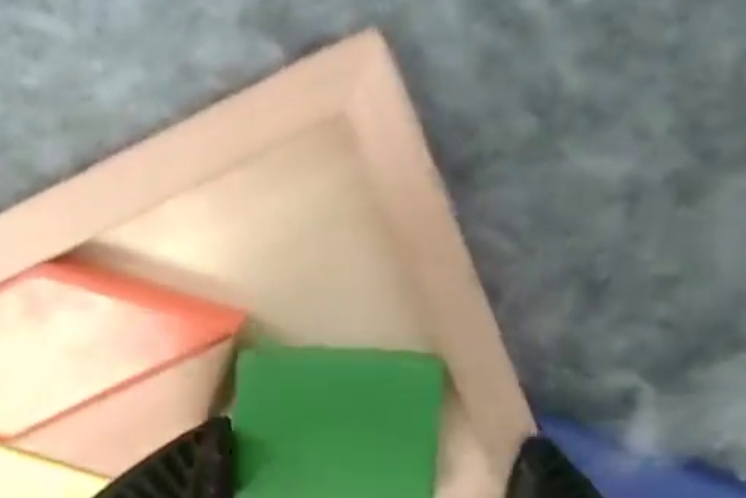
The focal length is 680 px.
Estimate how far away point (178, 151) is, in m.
0.12
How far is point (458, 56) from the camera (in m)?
0.11
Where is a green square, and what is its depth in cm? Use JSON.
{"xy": [337, 425], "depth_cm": 12.8}
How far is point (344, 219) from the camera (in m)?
0.12
